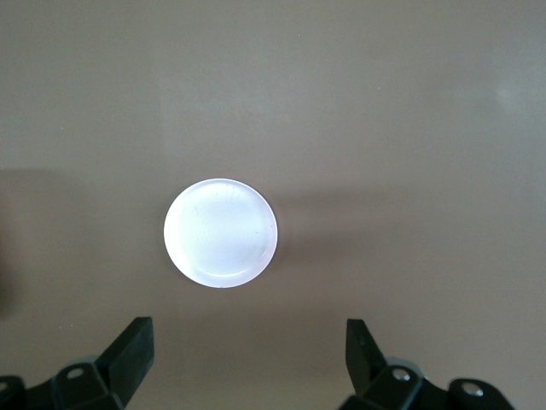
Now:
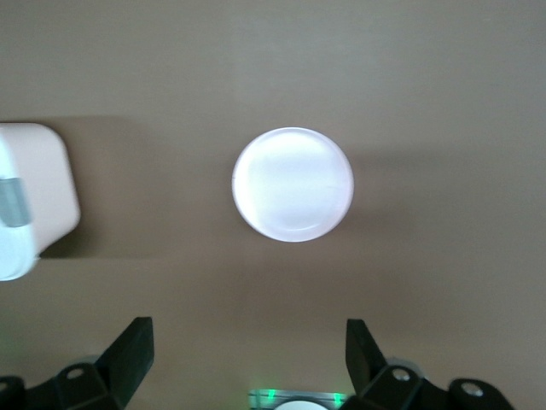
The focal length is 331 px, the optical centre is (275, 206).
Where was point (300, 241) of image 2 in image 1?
[233, 286]
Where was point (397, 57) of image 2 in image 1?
[310, 116]
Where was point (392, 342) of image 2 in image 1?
[329, 380]
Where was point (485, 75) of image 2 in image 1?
[383, 131]
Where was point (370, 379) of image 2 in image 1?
on the gripper
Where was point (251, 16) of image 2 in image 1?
[176, 79]
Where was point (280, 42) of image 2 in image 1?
[204, 102]
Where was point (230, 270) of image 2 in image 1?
[164, 320]
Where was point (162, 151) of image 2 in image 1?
[90, 203]
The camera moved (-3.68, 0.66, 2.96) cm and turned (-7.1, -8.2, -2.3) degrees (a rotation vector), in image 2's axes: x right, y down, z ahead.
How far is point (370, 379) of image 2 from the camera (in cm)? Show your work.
In image 1: it moves with the camera, so can't triangulate
Estimated depth ≈ 11.4 cm
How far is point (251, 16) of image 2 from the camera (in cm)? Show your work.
In image 1: (176, 79)
Lens distortion: small
Without the rotation = (176, 79) rotated by (7.1, 8.2, 2.3) degrees = (228, 31)
Disparity in x = 228 - 251 = -23 px
Pixels from centre = 228 - 275 = -47 px
Depth = (focal length × move right - pixels from centre × move ahead) / disparity = (331 × (-3.68) - (-47) × 2.96) / (-23) = (-1218.08 - (-139.12)) / (-23) = -1078.96 / (-23) = 46.9 cm
